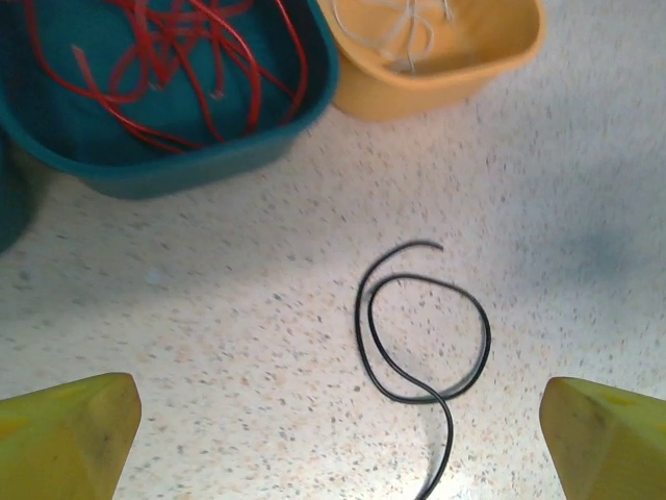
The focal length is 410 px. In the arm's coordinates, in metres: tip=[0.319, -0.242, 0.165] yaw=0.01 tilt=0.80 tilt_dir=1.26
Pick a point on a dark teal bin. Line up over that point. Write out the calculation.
Dark teal bin: at (60, 127)
Where the gripper would land: (259, 377)
Error right in the image ≈ -0.122 m
Error up in the image ≈ 0.136 m
Image right, in the arm's axes = (cos(yaw), sin(yaw)) = (cos(0.01), sin(0.01)) = (1.000, 0.010)
Image up, in the arm's axes = (-sin(yaw), cos(yaw)) = (-0.010, 1.000)
Move = error right × image right + error up × image up = -0.122 × (1.000, 0.010) + 0.136 × (-0.010, 1.000) = (-0.123, 0.135) m
Goal = tip + move = (0.319, -0.242) + (-0.123, 0.135) = (0.196, -0.107) m
Length of the move = √((-0.123)² + 0.135²) = 0.183 m
Lined up already (within 0.02 m)? 0.183 ≥ 0.02, so no
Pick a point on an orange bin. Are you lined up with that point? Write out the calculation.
Orange bin: at (489, 39)
Where the gripper would land: (259, 377)
Error right in the image ≈ 0.158 m
Error up in the image ≈ 0.249 m
Image right, in the arm's axes = (cos(yaw), sin(yaw)) = (cos(0.01), sin(0.01)) = (1.000, 0.010)
Image up, in the arm's axes = (-sin(yaw), cos(yaw)) = (-0.010, 1.000)
Move = error right × image right + error up × image up = 0.158 × (1.000, 0.010) + 0.249 × (-0.010, 1.000) = (0.156, 0.251) m
Goal = tip + move = (0.319, -0.242) + (0.156, 0.251) = (0.475, 0.009) m
Length of the move = √(0.156² + 0.251²) = 0.296 m
Lined up (within 0.02 m)? 0.296 ≥ 0.02, so no
